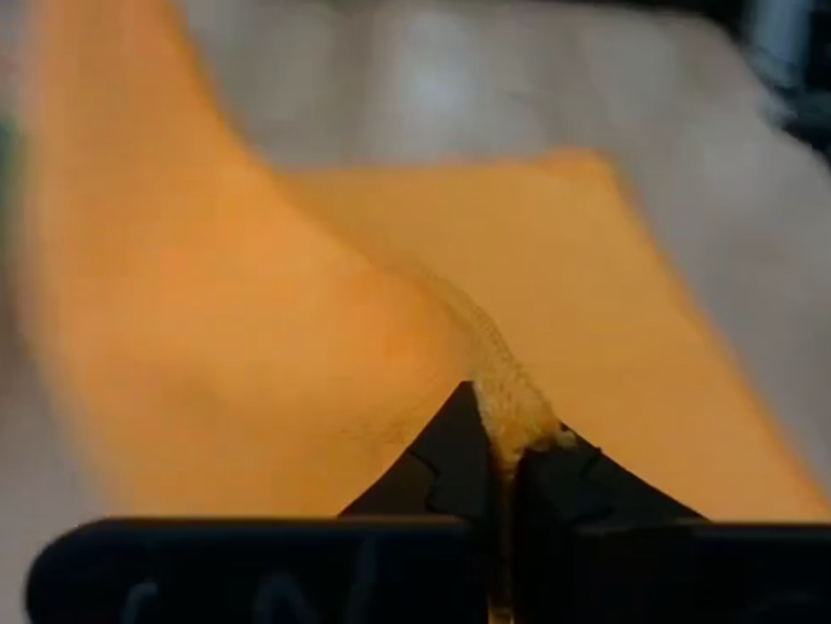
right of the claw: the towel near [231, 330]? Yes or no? No
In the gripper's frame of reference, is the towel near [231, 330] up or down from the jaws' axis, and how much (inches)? down by 1.0
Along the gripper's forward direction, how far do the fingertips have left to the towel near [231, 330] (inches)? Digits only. 4.3
